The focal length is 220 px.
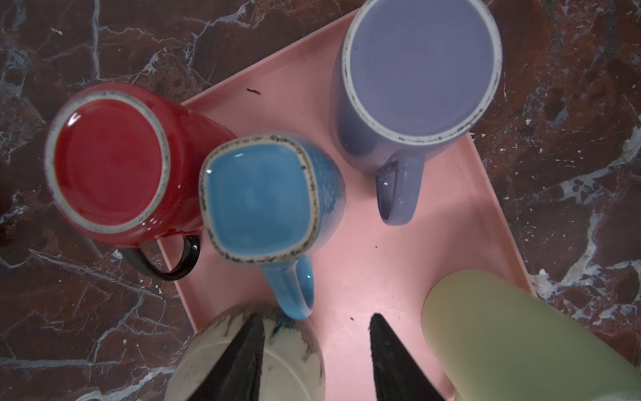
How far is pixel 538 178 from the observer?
0.188 metres

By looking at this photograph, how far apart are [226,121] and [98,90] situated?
0.296 ft

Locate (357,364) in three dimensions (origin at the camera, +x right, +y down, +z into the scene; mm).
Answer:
(34, 136, 198)

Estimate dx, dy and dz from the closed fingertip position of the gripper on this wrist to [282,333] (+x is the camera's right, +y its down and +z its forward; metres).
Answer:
(-0.023, 0.029, 0.049)

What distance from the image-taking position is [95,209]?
11.9 centimetres

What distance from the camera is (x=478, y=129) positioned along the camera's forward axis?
18.9 cm

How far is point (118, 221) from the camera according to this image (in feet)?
0.386

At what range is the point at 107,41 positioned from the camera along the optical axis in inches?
8.19

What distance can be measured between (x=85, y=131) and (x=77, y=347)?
0.225 metres

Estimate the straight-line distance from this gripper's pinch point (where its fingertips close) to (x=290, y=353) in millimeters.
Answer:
59

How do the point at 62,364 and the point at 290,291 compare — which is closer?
the point at 290,291

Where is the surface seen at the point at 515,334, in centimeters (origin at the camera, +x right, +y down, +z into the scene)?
(10.5, 6.8, 12.1)

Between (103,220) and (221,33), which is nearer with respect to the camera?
(103,220)

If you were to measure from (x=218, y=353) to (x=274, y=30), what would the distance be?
232 mm

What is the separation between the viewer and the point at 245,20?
7.84 inches

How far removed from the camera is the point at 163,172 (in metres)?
0.115

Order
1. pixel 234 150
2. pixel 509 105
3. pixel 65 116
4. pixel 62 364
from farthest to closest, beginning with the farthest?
pixel 62 364
pixel 509 105
pixel 65 116
pixel 234 150

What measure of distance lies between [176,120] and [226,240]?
71 millimetres

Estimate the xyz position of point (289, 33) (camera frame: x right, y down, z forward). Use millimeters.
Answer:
(-26, -136, 197)

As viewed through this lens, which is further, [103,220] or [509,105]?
[509,105]

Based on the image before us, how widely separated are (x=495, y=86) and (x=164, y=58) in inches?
10.04

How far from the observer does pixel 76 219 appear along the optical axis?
11.9 centimetres

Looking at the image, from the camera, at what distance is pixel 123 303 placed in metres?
0.214

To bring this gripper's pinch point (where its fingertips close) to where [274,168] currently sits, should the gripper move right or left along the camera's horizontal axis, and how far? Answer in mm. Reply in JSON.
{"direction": "left", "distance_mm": 17}

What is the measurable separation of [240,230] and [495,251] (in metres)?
0.205

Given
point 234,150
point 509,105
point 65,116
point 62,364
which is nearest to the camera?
point 234,150

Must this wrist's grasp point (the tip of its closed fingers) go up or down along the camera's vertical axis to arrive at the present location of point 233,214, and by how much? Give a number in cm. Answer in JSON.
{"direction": "up", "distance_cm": 4.5}
